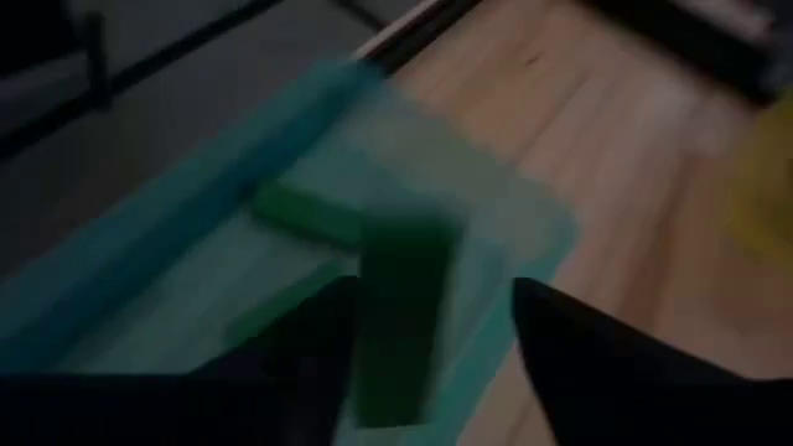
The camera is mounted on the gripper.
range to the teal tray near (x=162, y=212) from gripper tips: 16 cm
